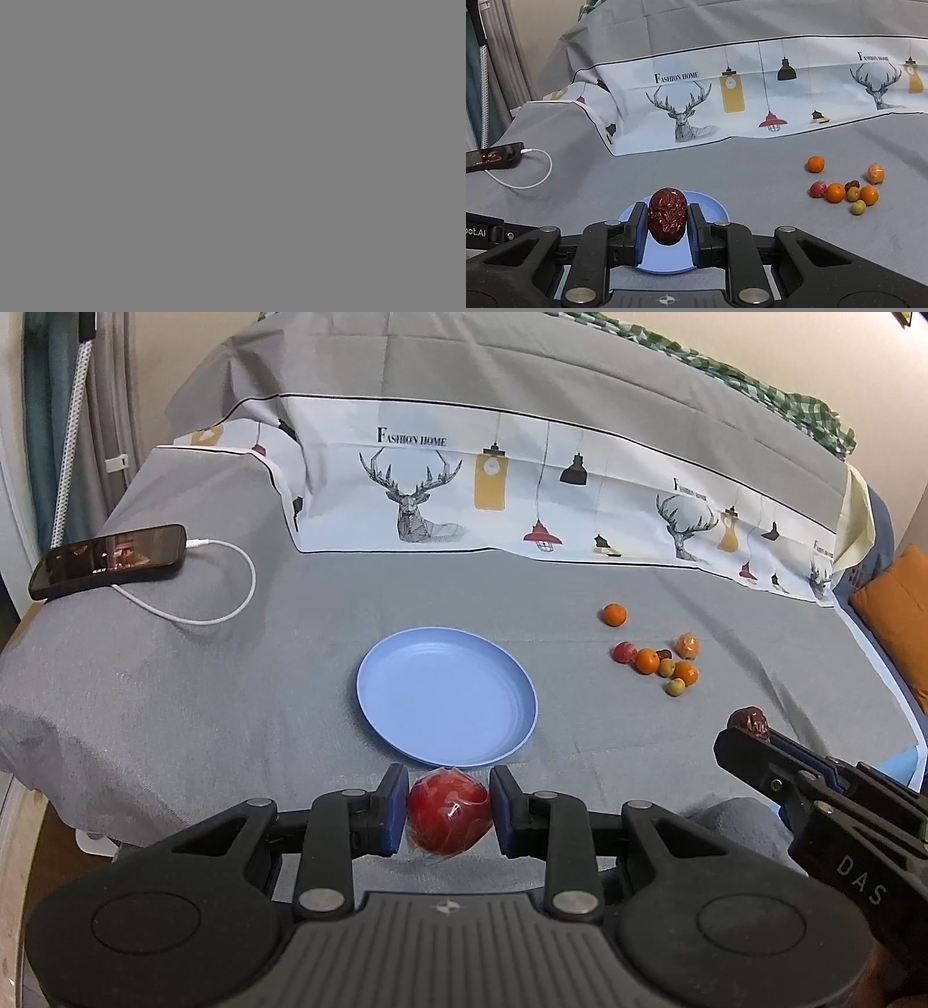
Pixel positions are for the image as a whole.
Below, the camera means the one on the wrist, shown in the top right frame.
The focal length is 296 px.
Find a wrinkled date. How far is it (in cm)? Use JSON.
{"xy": [667, 216], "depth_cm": 12.9}
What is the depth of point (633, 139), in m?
0.841
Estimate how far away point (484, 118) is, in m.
0.835
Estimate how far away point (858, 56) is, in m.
0.710
